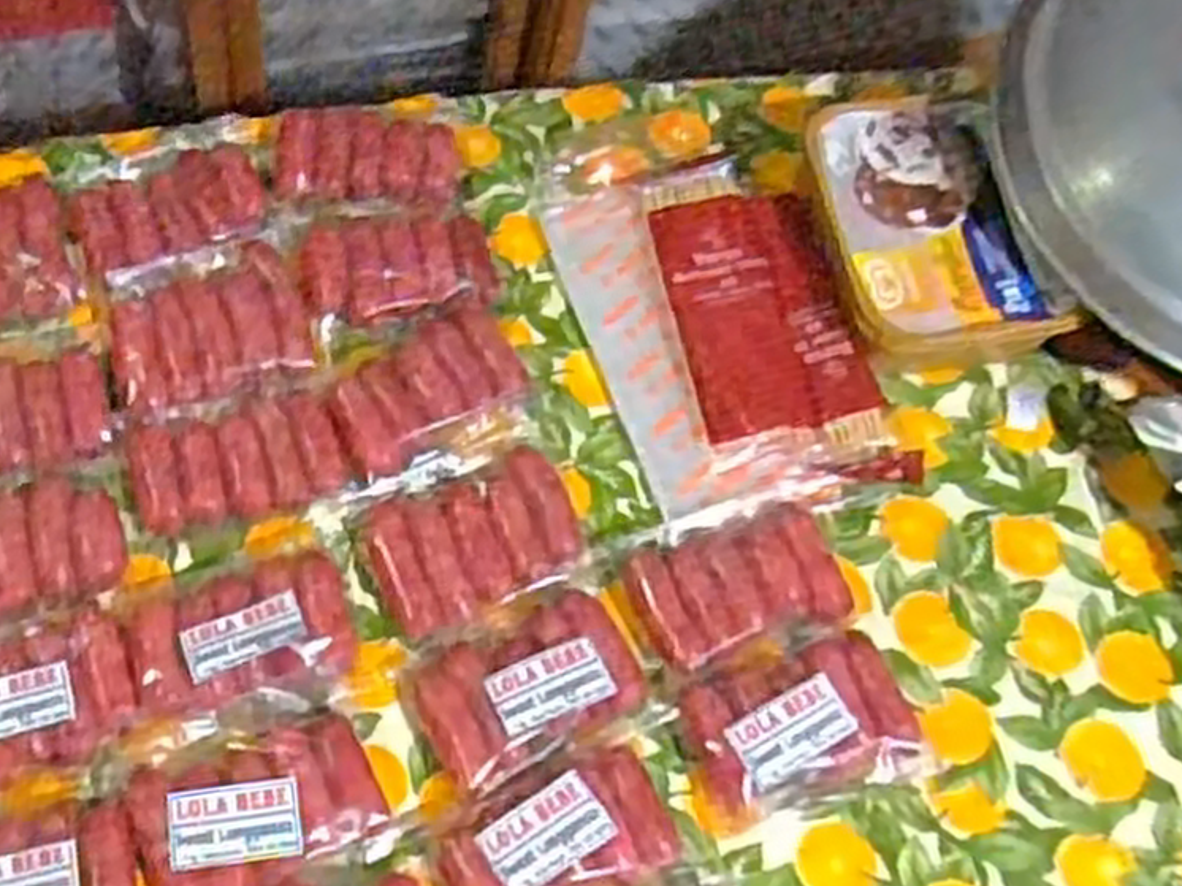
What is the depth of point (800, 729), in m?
0.73
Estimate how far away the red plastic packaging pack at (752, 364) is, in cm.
86.4
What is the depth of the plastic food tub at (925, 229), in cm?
87.7
